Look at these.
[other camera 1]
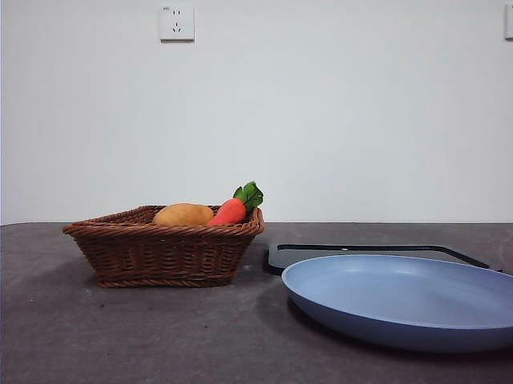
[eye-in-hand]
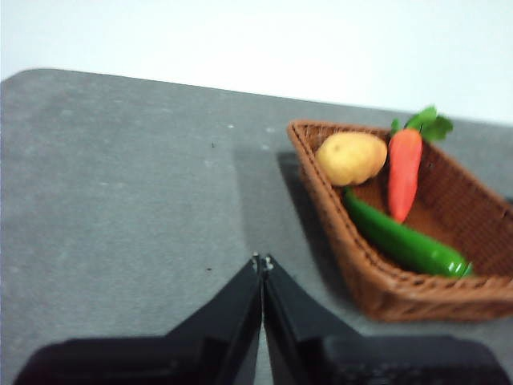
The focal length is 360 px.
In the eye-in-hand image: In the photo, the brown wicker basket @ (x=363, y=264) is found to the right of the gripper.
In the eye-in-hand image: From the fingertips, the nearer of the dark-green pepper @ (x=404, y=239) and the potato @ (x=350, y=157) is the dark-green pepper.
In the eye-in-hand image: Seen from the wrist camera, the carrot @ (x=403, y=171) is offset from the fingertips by 0.16 meters right.
